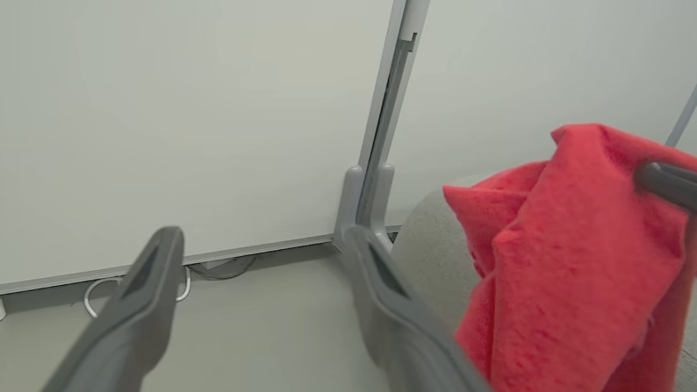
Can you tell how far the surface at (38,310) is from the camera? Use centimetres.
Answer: 68.4 cm
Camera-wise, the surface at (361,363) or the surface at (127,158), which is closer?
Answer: the surface at (127,158)
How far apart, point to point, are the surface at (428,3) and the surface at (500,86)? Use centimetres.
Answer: 29.1 cm
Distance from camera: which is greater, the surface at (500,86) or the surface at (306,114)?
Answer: the surface at (500,86)
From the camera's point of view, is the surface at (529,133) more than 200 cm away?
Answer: no
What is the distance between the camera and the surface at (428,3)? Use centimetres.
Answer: 80.1 cm
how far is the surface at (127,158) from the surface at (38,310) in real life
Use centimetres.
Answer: 34.0 cm
